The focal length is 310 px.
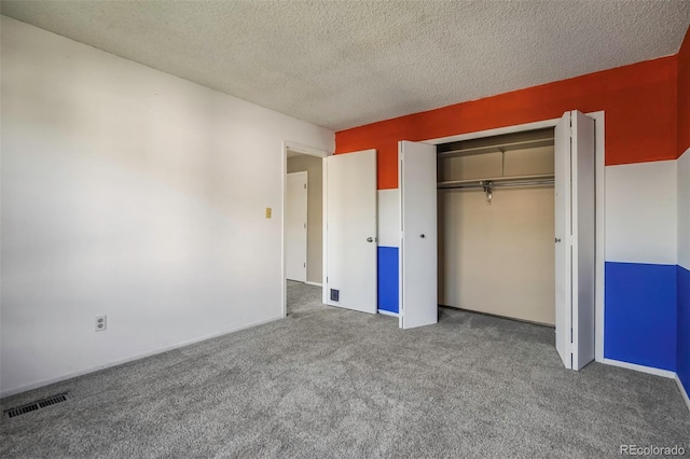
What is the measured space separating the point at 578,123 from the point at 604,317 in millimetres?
1611

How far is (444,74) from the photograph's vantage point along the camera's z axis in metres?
2.80

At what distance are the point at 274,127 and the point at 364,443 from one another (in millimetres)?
3291

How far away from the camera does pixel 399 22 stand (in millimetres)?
2061

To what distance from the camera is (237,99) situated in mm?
3371

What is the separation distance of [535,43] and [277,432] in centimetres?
310

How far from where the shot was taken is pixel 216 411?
6.32 feet

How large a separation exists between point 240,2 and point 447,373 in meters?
2.90

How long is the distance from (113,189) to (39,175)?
432 millimetres

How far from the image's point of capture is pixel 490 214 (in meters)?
3.94

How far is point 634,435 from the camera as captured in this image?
1.71 m

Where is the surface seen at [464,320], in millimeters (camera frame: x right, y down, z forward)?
(1416, 1082, 3730)

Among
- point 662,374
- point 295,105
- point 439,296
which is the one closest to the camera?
point 662,374

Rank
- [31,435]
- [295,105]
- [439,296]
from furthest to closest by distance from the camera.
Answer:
[439,296]
[295,105]
[31,435]

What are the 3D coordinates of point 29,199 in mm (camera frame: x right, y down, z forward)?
(-2164, -203, 2154)

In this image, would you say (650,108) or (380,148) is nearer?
(650,108)

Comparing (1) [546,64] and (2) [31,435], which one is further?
(1) [546,64]

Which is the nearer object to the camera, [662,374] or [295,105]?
[662,374]

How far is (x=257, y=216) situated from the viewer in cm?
357

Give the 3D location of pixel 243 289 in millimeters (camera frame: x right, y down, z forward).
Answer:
(-1121, 658, 3453)

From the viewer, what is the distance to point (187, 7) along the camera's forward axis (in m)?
1.94

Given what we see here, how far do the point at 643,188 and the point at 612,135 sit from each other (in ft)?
1.61

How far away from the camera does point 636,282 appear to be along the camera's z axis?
2.50 m
